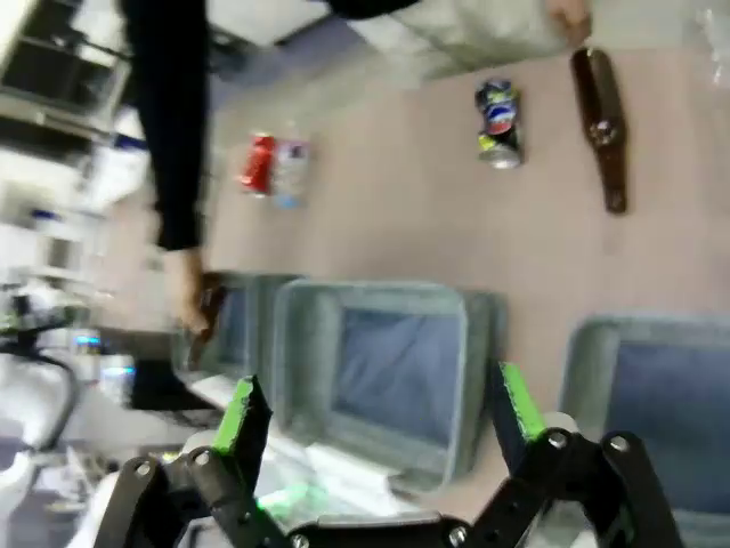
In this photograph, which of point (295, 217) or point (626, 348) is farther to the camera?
point (295, 217)

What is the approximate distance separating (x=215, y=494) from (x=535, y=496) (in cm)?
7.2

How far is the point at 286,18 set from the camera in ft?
7.802

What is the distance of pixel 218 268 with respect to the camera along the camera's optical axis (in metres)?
0.919

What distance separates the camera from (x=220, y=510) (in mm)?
78

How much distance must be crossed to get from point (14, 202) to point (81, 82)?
1.754 metres

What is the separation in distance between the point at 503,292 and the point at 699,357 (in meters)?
0.240

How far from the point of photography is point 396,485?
0.429m

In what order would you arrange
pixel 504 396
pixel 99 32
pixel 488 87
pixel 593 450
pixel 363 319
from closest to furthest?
pixel 593 450
pixel 504 396
pixel 488 87
pixel 363 319
pixel 99 32

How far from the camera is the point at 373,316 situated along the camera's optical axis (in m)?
0.587

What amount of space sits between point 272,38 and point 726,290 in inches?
124.70

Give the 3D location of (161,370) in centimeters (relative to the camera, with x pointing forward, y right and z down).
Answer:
(167.0, -91.1, 38.9)

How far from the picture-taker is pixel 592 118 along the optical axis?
1.232 feet

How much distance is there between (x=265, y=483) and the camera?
838mm

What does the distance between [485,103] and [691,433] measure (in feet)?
1.465

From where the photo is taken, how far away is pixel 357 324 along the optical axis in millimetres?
603

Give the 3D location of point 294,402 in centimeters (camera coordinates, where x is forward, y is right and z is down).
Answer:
(59.4, -10.6, 17.7)

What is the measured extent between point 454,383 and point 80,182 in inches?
208.14

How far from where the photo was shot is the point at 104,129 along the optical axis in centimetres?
383.7

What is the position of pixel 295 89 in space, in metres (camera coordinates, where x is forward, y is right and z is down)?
(2.423, -0.445, -1.226)

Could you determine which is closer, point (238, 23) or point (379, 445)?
point (379, 445)

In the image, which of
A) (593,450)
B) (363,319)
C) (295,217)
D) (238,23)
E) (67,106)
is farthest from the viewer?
(67,106)

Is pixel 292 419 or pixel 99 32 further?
pixel 99 32
